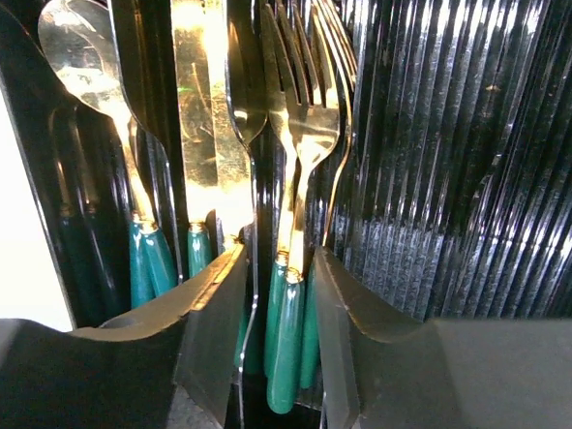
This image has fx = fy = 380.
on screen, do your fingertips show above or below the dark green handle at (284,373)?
Above.
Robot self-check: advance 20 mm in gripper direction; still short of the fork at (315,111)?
Yes.
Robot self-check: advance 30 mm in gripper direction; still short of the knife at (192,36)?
Yes.
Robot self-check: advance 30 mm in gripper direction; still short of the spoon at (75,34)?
Yes.
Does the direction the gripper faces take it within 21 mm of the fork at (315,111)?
No.
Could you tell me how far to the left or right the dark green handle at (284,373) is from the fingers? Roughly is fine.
Right by 1 mm.
